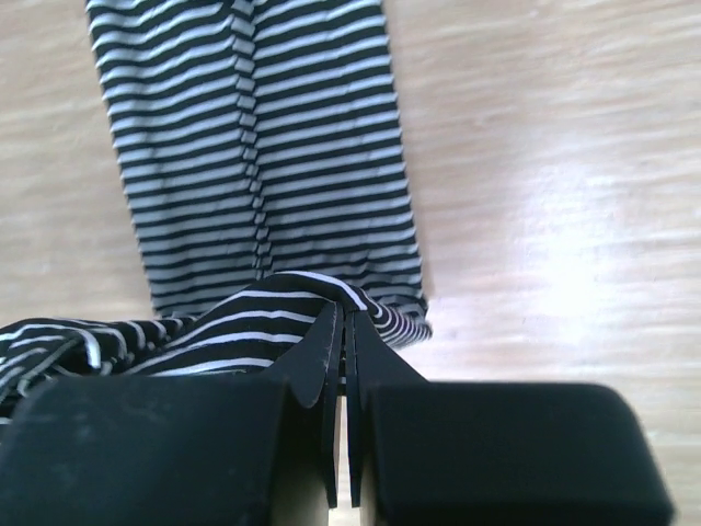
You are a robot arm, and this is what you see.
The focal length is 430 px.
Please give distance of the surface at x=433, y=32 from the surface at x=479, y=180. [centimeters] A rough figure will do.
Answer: Approximately 8 cm.
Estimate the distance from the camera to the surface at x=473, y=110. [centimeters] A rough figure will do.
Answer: Approximately 23 cm.
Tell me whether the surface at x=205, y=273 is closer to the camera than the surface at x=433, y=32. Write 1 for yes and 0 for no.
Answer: 0
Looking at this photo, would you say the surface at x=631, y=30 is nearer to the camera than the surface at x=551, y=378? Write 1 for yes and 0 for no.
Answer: 1
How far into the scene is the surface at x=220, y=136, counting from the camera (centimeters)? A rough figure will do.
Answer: Approximately 25 cm.
